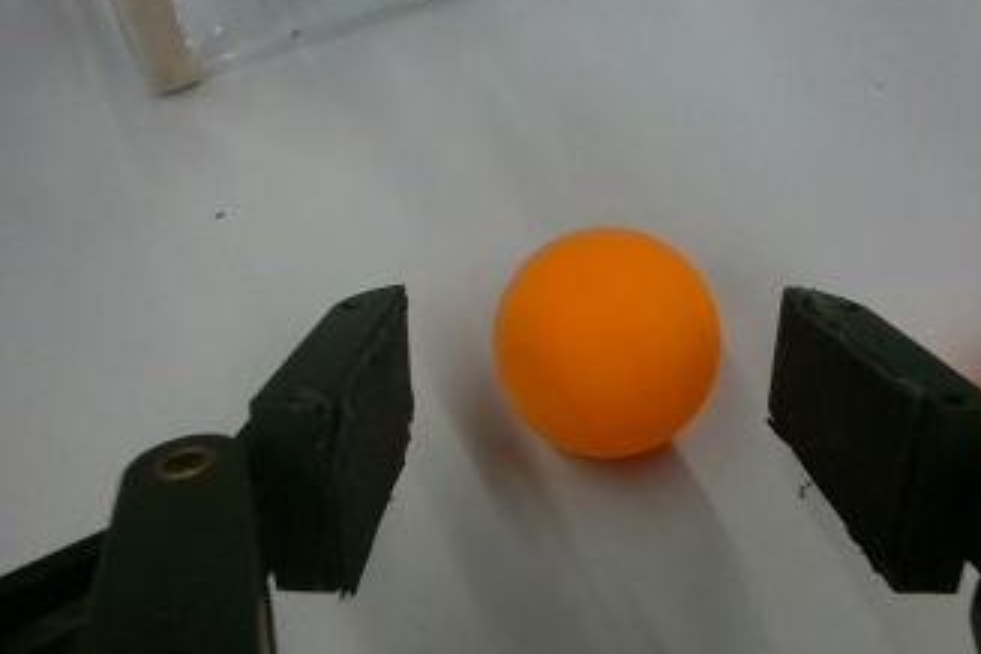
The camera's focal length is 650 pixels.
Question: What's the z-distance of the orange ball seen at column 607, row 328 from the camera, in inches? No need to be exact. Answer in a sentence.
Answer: The range from the camera to the orange ball seen at column 607, row 328 is 4 inches.

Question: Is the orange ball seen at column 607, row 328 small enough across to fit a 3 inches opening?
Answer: Yes

